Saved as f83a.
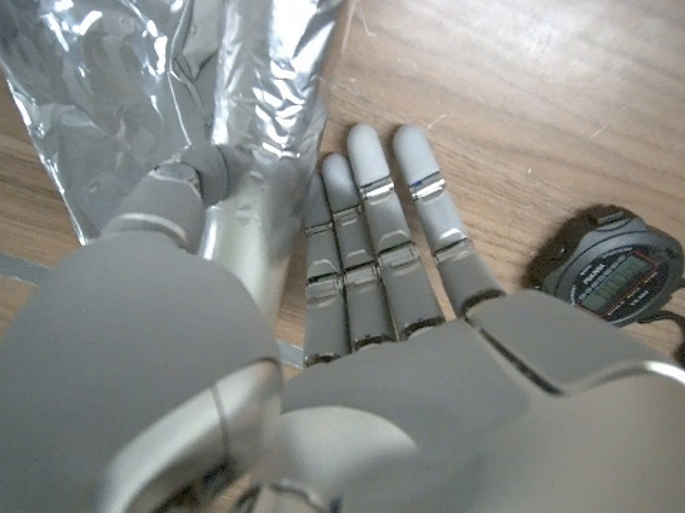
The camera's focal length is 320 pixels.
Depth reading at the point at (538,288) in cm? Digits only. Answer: 17.0
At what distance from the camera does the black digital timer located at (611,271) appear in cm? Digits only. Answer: 15.5
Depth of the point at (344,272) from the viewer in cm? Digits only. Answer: 12.1
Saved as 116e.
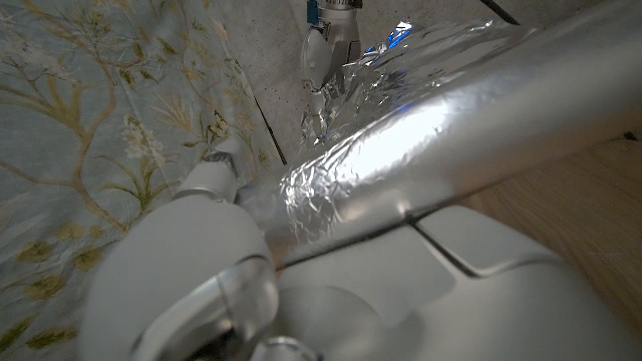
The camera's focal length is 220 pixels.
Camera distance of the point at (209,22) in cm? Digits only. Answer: 78.6
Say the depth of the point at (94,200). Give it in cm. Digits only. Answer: 36.2
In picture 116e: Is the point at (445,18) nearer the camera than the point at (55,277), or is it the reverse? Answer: point at (55,277)
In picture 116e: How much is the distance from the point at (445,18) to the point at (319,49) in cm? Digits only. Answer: 64.4
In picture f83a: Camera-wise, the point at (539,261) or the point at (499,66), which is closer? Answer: point at (499,66)
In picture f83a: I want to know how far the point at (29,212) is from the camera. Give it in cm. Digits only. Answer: 14.8
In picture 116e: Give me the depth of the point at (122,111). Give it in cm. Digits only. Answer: 43.2
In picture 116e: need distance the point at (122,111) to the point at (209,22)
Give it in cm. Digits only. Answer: 53.2
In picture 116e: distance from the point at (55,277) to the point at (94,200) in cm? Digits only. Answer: 10.9
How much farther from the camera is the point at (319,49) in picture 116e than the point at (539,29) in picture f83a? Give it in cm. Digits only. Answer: 17.8
